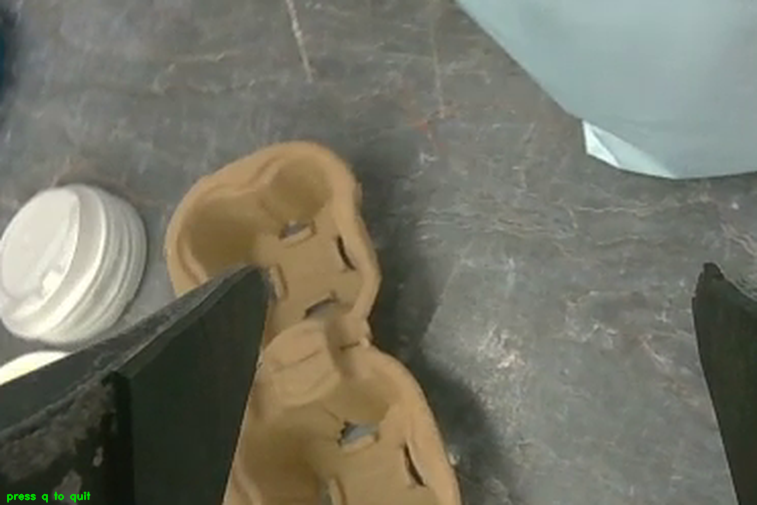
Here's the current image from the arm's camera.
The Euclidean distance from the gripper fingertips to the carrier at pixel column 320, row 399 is 232 mm.
